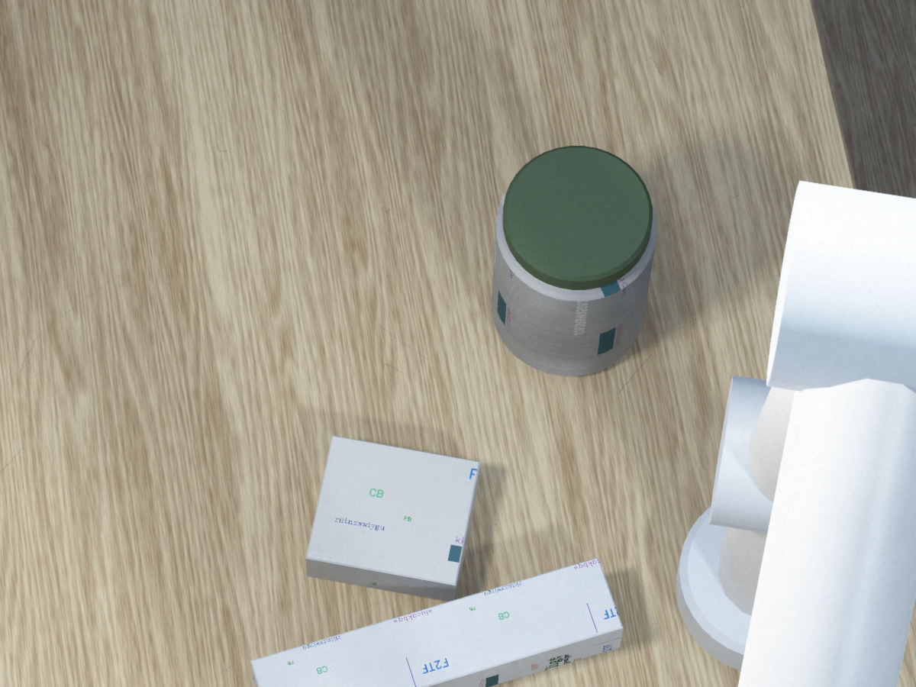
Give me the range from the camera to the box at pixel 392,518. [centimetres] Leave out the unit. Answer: 191
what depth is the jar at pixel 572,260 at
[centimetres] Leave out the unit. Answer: 186
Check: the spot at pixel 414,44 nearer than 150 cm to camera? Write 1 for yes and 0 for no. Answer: 0
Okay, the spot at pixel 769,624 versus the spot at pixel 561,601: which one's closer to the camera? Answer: spot at pixel 769,624
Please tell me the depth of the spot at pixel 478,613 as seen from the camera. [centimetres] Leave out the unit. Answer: 189
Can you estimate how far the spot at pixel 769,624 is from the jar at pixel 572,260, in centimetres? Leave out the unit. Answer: 60
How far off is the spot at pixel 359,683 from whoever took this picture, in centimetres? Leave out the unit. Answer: 187
